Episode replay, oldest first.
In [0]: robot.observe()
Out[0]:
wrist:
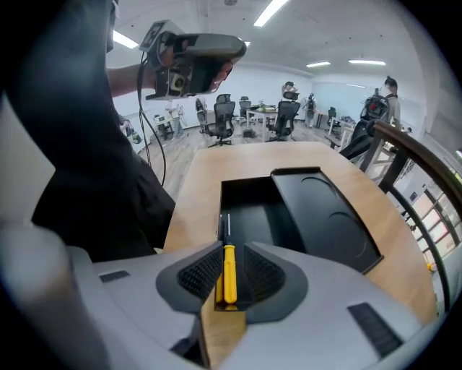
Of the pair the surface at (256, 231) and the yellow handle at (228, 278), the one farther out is the surface at (256, 231).
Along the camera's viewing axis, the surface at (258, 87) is 374.1 cm out.
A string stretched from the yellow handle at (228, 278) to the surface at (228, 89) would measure 560.2 cm.
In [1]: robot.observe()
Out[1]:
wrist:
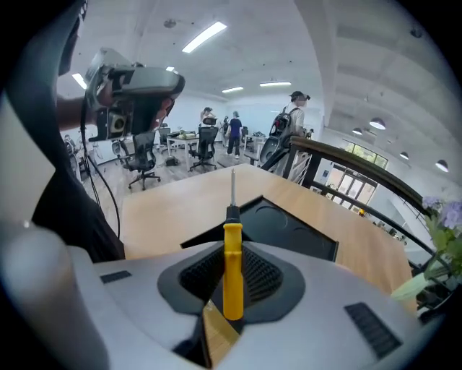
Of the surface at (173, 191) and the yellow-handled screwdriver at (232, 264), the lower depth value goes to the yellow-handled screwdriver at (232, 264).
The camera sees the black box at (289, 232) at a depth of 22.3 cm.
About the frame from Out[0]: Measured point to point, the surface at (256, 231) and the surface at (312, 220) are 11.2 cm apart.
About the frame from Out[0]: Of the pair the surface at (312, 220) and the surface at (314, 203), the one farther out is the surface at (314, 203).
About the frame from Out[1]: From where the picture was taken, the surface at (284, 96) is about 380.9 cm away.
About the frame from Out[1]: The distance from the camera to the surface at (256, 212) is 27.8 cm.
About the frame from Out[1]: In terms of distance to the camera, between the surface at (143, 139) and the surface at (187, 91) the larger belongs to the surface at (187, 91).
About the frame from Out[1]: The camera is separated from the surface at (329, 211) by 39.5 cm.
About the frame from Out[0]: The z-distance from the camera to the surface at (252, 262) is 8.8 cm.
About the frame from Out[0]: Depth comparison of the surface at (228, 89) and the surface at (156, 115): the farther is the surface at (228, 89).
